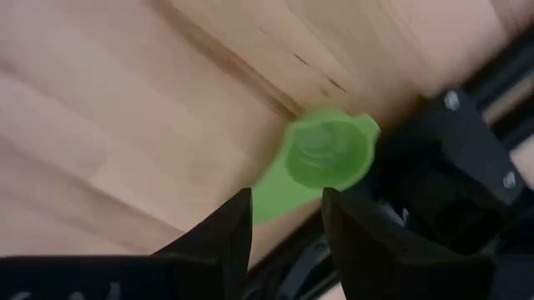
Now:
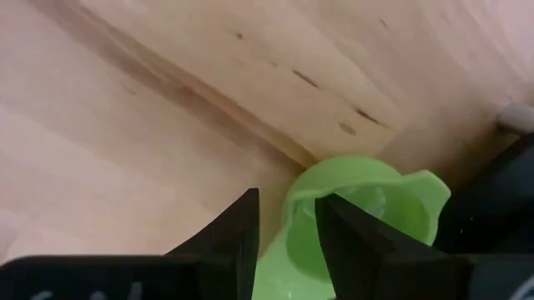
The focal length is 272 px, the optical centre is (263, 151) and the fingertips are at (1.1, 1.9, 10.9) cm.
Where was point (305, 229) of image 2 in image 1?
[295, 154]
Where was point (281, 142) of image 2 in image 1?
[283, 98]
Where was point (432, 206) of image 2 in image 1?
[368, 134]
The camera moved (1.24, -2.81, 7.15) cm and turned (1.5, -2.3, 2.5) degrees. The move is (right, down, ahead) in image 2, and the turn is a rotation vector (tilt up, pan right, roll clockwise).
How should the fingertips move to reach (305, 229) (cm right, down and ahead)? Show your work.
Match in image 1: (295, 154)
Lens distortion: small
Corrected for the turn = (295, 154) rotated by (-1.5, 2.3, -2.5) degrees = (306, 160)
Shift in y = 160 - 229 = -69 px
Pixels from centre = 160 - 151 = 9 px
Depth = (focal length * move down - pixels from centre * move ahead) / shift = (272 * (-2.81) - 9 * 7.15) / (-69) = (-764.32 - 64.35) / (-69) = -828.67 / (-69) = 12.0 cm
Right of the camera = (x - centre x) * depth / focal length = (305 - 263) * 12.0 / 272 = 1.9 cm
Down from the camera = (y - centre y) * depth / focal length = (229 - 151) * 12.0 / 272 = 3.4 cm
From the fingertips = (right, down, depth) - fingertips = (1.9, 3.4, 12.0) - (1.1, 1.9, 10.9) = (0.8, 1.5, 1.1) cm
Would the fingertips close on that exact spot? no
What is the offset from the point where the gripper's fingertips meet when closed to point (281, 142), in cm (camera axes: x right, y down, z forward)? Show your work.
Match in image 1: (283, 98)
Lens distortion: small
Corrected for the turn = (283, 98) rotated by (-1.5, 2.3, -2.5) degrees = (292, 104)
Shift in y = 104 - 142 = -38 px
Pixels from centre = 104 - 151 = -47 px
Depth = (focal length * move down - pixels from centre * move ahead) / shift = (272 * (-2.81) - (-47) * 7.15) / (-38) = (-764.32 - (-336.05)) / (-38) = -428.27 / (-38) = 11.3 cm
Right of the camera = (x - centre x) * depth / focal length = (281 - 263) * 11.3 / 272 = 0.7 cm
Down from the camera = (y - centre y) * depth / focal length = (142 - 151) * 11.3 / 272 = -0.4 cm
From the fingertips = (right, down, depth) - fingertips = (0.7, -0.4, 11.3) - (1.1, 1.9, 10.9) = (-0.4, -2.3, 0.4) cm
Would the fingertips close on that exact spot? no
